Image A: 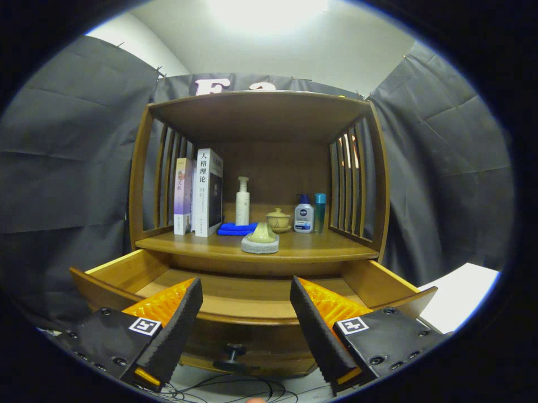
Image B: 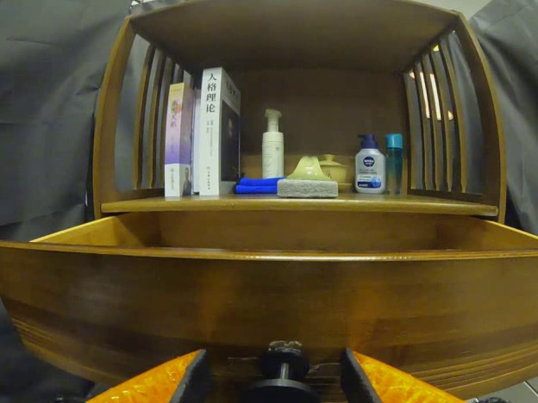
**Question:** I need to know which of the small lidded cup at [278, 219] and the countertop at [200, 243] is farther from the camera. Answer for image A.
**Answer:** The small lidded cup, it's more distant.

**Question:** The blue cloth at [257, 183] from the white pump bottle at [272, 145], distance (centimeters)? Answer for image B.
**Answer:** Best guess: 11.2 cm.

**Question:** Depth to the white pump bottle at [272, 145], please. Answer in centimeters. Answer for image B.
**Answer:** That's 55.8 cm.

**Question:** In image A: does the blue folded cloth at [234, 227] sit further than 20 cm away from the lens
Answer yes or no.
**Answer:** Yes.

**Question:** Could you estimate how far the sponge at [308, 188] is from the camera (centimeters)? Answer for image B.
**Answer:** I'd say 31.7 cm.

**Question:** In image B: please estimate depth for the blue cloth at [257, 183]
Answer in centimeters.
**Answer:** Around 50.0 cm.

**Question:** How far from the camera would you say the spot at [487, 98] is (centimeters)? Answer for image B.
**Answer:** Roughly 26.3 cm.

